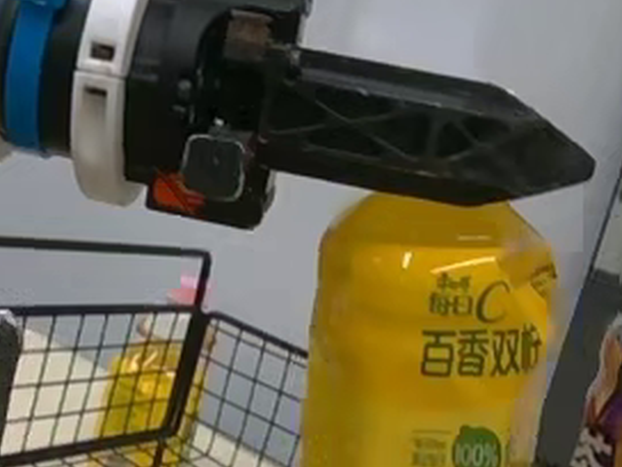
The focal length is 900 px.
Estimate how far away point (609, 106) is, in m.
0.696
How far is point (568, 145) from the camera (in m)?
0.205
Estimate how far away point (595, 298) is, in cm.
68.7
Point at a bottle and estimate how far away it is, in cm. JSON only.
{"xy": [433, 303], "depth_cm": 19.5}
